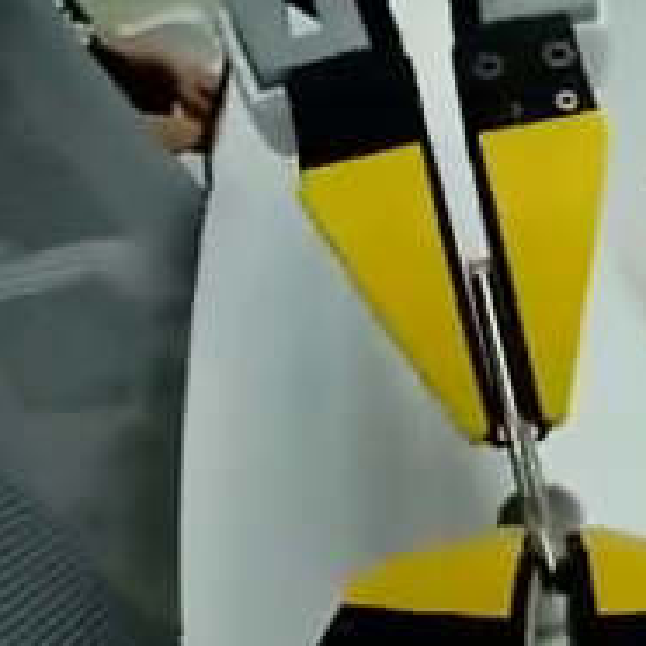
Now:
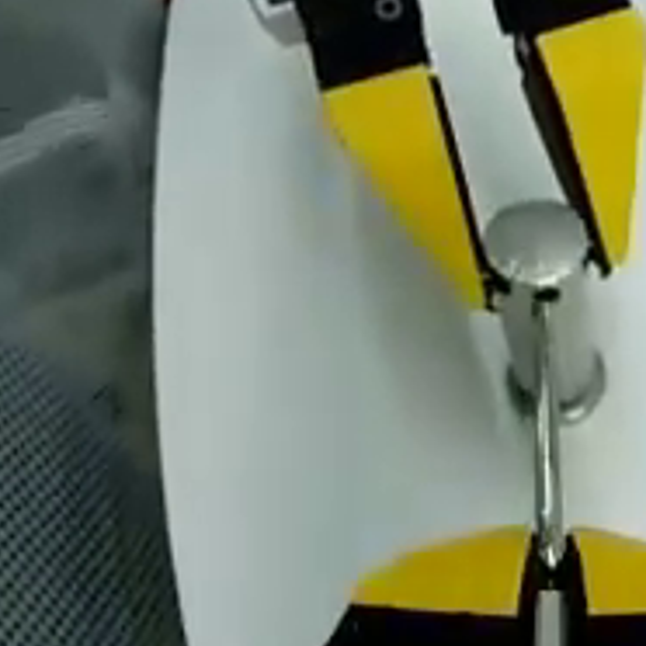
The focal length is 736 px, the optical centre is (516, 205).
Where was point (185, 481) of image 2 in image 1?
[192, 641]
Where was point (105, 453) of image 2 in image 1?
[114, 597]
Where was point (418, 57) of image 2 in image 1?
moved
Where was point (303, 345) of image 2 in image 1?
[312, 540]
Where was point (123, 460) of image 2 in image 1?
[127, 607]
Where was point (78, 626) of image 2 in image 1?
out of view
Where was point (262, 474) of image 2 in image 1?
out of view
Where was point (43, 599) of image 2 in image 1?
out of view
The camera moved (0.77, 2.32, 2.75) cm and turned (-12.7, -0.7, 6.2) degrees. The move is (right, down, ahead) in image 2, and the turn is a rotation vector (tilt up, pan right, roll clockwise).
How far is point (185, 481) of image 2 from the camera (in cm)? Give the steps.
Same point in image 1: (192, 641)
Lens distortion: too large to triangulate
Estimated depth: about 17.6 cm
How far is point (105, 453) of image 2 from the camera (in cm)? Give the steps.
Same point in image 1: (114, 597)
Lens distortion: too large to triangulate
Estimated depth: about 20.1 cm
